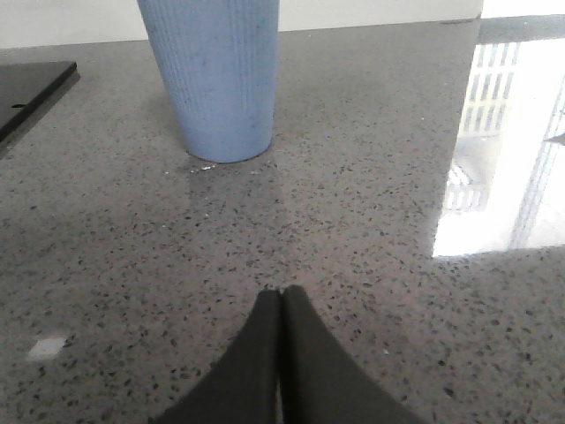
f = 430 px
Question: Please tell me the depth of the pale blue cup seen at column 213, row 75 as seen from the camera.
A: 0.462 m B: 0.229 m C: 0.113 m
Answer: B: 0.229 m

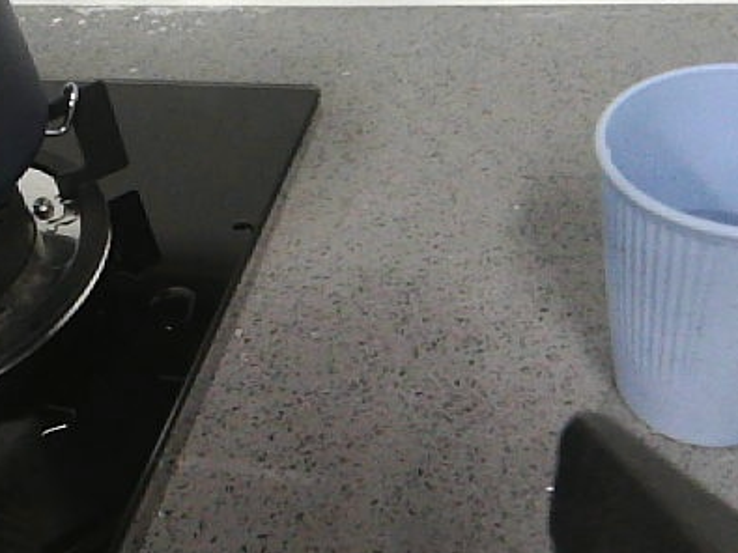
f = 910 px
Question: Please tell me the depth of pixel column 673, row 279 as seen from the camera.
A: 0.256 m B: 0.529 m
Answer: A: 0.256 m

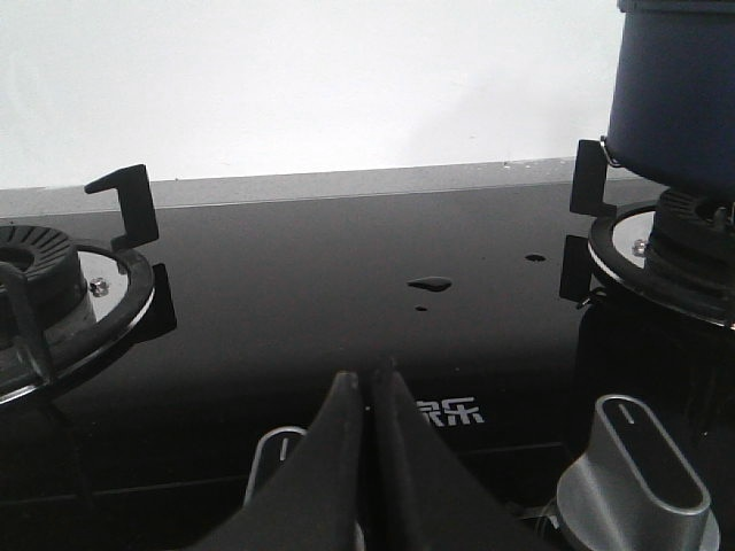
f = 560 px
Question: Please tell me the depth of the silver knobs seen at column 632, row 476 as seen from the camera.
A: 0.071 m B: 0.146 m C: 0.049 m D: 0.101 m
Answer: B: 0.146 m

